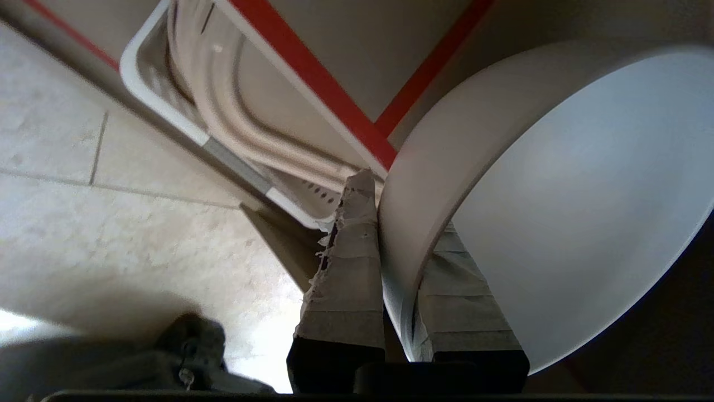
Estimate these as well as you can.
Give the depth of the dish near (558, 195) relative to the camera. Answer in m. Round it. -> Roughly 0.19 meters.
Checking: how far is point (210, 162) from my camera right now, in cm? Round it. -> Roughly 49 centimeters.
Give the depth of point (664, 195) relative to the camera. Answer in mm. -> Roughly 171 millimeters.
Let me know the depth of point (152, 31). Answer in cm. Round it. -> Roughly 27 centimeters.
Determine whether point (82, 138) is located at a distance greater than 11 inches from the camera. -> Yes.
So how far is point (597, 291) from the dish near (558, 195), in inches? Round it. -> Roughly 2 inches.
